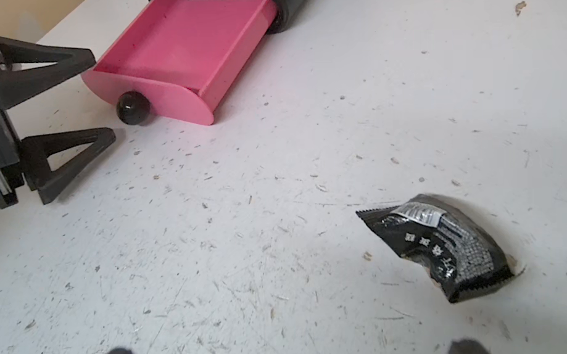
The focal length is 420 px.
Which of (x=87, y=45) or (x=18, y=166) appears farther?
(x=87, y=45)

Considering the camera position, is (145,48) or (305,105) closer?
(305,105)

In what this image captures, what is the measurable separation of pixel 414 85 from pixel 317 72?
93 millimetres

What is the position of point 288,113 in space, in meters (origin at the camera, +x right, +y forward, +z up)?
(0.005, 0.363, 0.054)

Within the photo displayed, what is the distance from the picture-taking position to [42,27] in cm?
72.0

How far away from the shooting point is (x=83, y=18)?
0.654m

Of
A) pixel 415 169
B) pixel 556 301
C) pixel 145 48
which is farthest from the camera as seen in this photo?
pixel 145 48

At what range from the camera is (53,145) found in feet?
1.238

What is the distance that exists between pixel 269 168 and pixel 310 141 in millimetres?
39

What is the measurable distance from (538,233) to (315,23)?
288mm

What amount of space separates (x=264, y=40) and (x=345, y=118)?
16.0 cm

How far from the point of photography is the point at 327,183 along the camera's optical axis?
305mm

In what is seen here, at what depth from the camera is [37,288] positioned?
1.101 feet

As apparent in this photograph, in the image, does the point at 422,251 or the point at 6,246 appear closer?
the point at 422,251

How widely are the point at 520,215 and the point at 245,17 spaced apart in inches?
12.50

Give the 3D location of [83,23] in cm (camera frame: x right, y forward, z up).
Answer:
(-31.9, 64.4, 23.1)

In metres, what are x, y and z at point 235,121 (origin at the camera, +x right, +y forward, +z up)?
(-0.043, 0.380, 0.050)

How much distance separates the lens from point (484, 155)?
277 mm

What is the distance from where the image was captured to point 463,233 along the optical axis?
0.712 ft

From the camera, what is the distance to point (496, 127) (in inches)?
11.32

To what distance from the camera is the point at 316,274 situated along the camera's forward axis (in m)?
0.268

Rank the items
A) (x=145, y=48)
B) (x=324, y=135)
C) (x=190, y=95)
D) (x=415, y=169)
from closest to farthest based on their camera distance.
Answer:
(x=415, y=169) → (x=324, y=135) → (x=190, y=95) → (x=145, y=48)

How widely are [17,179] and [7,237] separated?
0.216 ft
